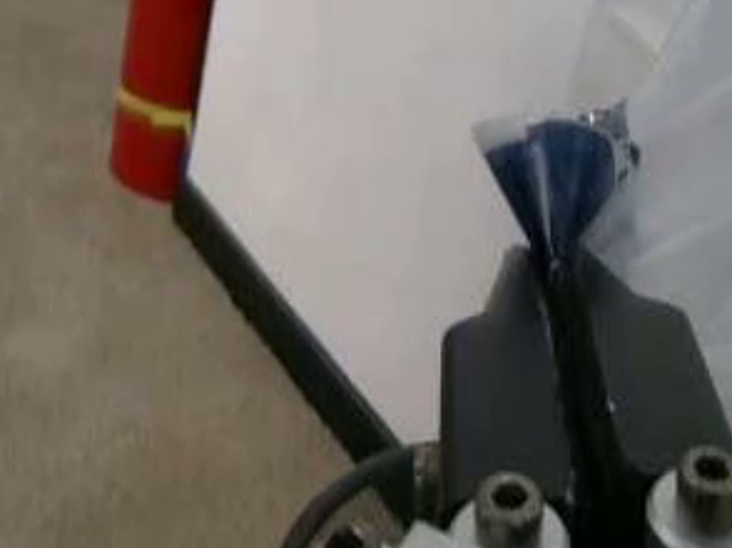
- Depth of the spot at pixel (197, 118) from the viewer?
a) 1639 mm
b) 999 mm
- b)
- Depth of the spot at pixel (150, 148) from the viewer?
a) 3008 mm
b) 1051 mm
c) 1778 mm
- b)
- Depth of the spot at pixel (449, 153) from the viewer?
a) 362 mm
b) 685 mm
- b)
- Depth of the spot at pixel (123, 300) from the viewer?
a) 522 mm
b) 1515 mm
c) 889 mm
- c)
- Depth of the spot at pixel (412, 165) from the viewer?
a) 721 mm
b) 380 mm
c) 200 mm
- a)
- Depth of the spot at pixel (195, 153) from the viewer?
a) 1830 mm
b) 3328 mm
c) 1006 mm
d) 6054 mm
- c)
